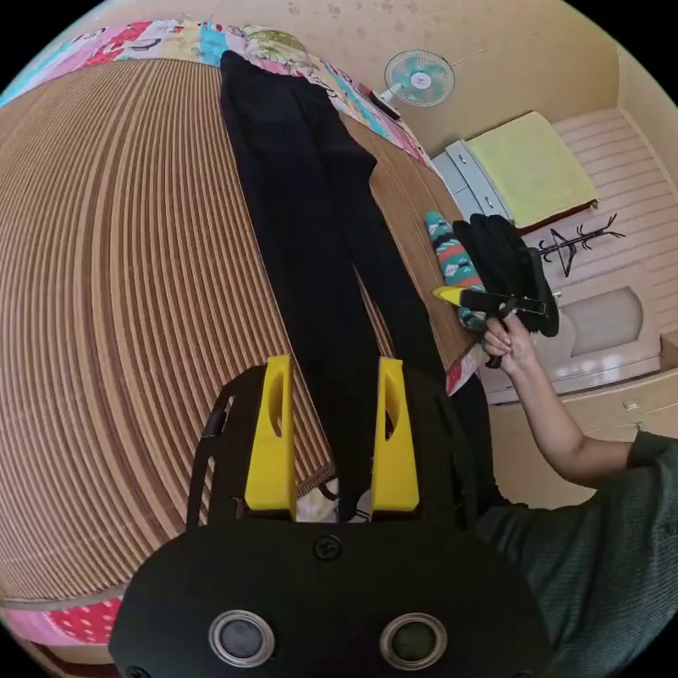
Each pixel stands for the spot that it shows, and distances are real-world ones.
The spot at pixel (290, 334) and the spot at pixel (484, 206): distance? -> Roughly 2581 mm in a straight line.
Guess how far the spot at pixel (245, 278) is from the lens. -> I'd estimate 267 mm.
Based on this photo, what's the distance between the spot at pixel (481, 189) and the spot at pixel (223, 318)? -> approx 2682 mm
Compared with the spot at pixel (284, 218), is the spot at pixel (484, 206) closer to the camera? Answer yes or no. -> No
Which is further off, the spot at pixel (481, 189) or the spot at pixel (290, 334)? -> The spot at pixel (481, 189) is more distant.
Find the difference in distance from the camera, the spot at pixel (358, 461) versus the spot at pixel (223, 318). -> 50 mm.
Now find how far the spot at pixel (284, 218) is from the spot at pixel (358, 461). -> Roughly 351 mm.
